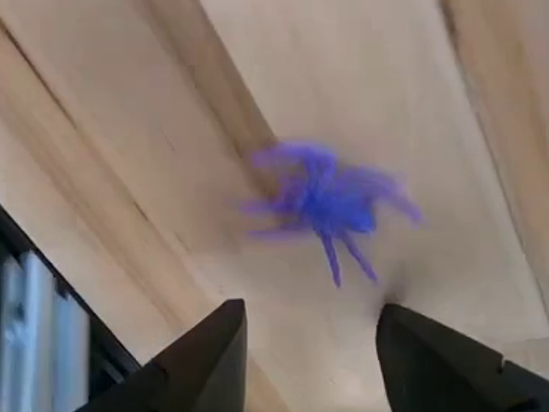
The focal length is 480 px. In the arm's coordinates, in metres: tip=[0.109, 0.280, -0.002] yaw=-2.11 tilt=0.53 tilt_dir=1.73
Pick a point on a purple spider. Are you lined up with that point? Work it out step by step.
Purple spider: pixel (328, 204)
Where the gripper would land: (324, 310)
Offset right in the image ≈ -0.001 m
Offset up in the image ≈ 0.029 m
Image right, in the arm's axes = (cos(yaw), sin(yaw)) = (cos(-2.11), sin(-2.11)) = (-0.513, -0.858)
Image up, in the arm's axes = (-sin(yaw), cos(yaw)) = (0.858, -0.513)
Move = offset right × image right + offset up × image up = -0.001 × (-0.513, -0.858) + 0.029 × (0.858, -0.513) = (0.025, -0.014) m
Target = tip + move = (0.109, 0.280) + (0.025, -0.014) = (0.134, 0.266) m
Length of the move = √(0.025² + (-0.014)²) = 0.029 m
Lined up (within 0.02 m)? 0.029 ≥ 0.02, so no
